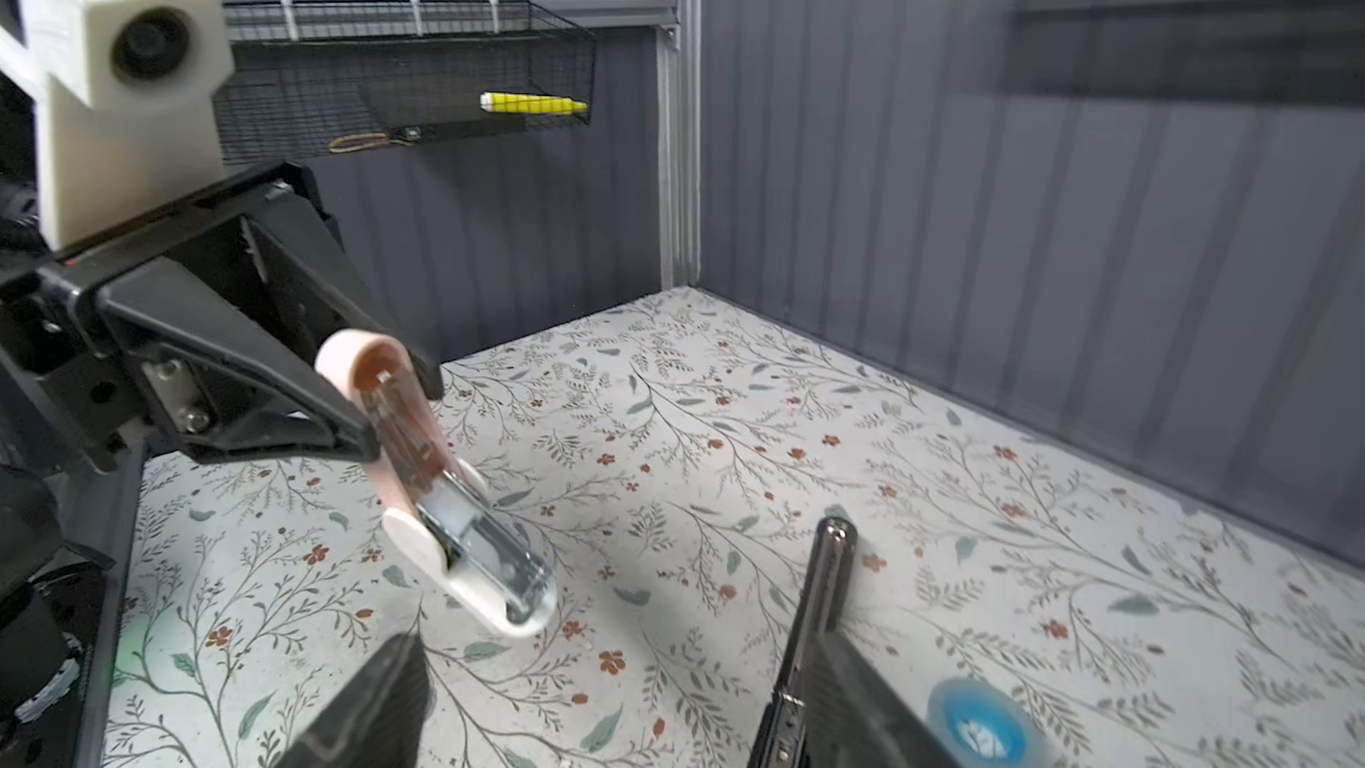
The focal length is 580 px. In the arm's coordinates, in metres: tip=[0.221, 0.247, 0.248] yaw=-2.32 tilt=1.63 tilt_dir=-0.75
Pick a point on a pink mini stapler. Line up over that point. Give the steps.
Pink mini stapler: pixel (446, 497)
Going straight down, the gripper lands: below the picture
Error right in the picture: about -0.057 m
Error up in the picture: about 0.093 m
Picture right, in the arm's axes = (cos(yaw), sin(yaw)) = (cos(-2.32), sin(-2.32)) = (-0.681, -0.732)
Picture up, in the arm's axes = (-sin(yaw), cos(yaw)) = (0.732, -0.681)
Move = error right * picture right + error up * picture up = -0.057 * (-0.681, -0.732) + 0.093 * (0.732, -0.681) = (0.107, -0.022) m
Target = tip + move = (0.221, 0.247) + (0.107, -0.022) = (0.328, 0.225) m
Length of the move = sqrt(0.107^2 + (-0.022)^2) = 0.109 m
Lined up before moving (within 0.02 m)? 0.109 >= 0.02, so no
